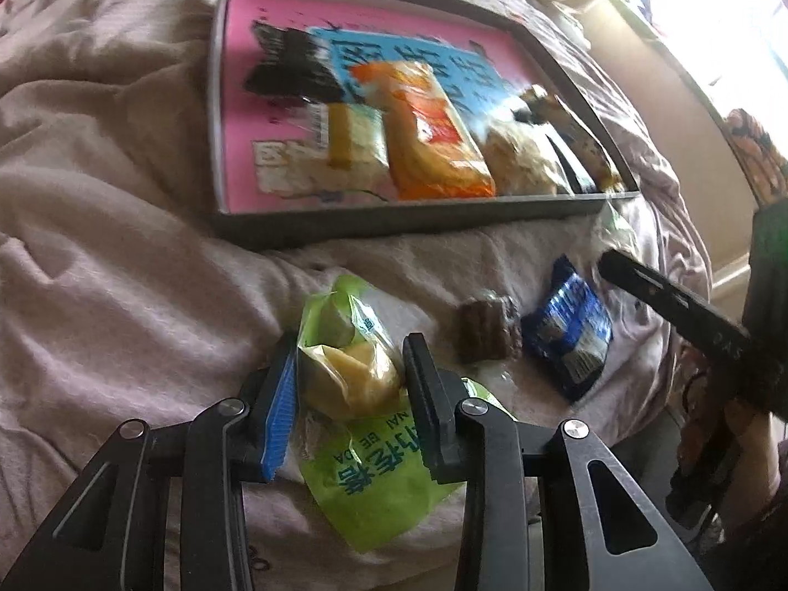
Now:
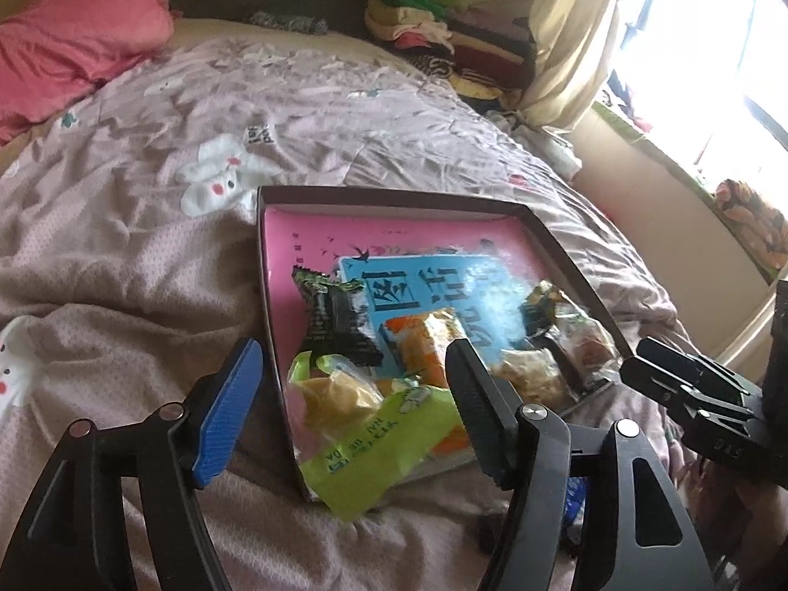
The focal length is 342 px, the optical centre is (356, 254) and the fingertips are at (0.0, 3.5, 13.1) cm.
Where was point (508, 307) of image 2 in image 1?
[495, 97]
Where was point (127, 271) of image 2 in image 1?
[78, 35]
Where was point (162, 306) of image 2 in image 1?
[107, 59]
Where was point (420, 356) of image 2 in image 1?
[385, 95]
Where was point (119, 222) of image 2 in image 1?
[81, 20]
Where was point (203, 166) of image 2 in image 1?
out of view
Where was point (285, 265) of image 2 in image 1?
[247, 28]
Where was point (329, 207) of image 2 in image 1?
out of view
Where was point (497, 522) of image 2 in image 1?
[479, 314]
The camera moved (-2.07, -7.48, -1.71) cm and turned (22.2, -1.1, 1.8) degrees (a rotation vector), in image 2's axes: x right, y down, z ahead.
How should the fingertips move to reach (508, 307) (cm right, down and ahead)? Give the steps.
In image 1: (495, 97)
Lens distortion: too large to triangulate
Estimated depth ~ 27.4 cm
Right of the camera ~ 13.2 cm
Down from the camera ~ 4.6 cm
From the fingertips = (right, down, depth) - fingertips = (13.2, 4.6, 27.4) - (0.0, 3.5, 13.1) = (13.2, 1.1, 14.3) cm
Between the fingers? no
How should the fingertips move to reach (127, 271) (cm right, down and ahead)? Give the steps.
In image 1: (78, 35)
Lens distortion: too large to triangulate
Estimated depth ~ 16.8 cm
Right of the camera ~ -13.5 cm
Down from the camera ~ 1.0 cm
From the fingertips = (right, down, depth) - fingertips = (-13.5, 1.0, 16.8) - (0.0, 3.5, 13.1) = (-13.5, -2.5, 3.7) cm
Between the fingers? no
